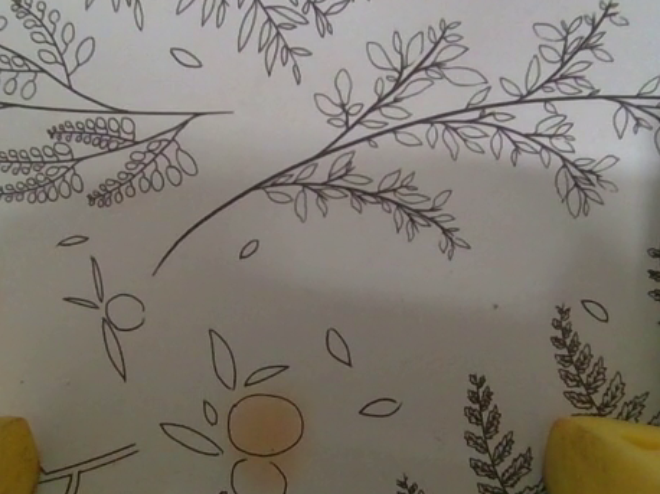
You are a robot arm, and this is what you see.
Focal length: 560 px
**Question:** Tell me the distance from the camera to the point at [241, 262].
A: 9 centimeters
B: 37 centimeters
C: 19 centimeters
D: 74 centimeters
**Answer:** A

**Question:** From where this photo was taken, how far away is the point at [224, 209]?
A: 9 centimeters
B: 6 centimeters
C: 16 centimeters
D: 3 centimeters
**Answer:** A

**Question:** Estimate how far from the lens the point at [13, 169] is.
A: 6 centimeters
B: 9 centimeters
C: 4 centimeters
**Answer:** B

**Question:** Estimate the distance that separates the point at [224, 209] and the point at [170, 311].
A: 2 centimeters
B: 4 centimeters
**Answer:** A

**Question:** How far from the point at [401, 303] is the point at [241, 262]? No need to be exact.
**Answer:** 3 centimeters

**Question:** Taking depth into account, what's the distance between the point at [438, 221] and the point at [123, 403]?
A: 3 centimeters
B: 6 centimeters
C: 1 centimeter
**Answer:** B

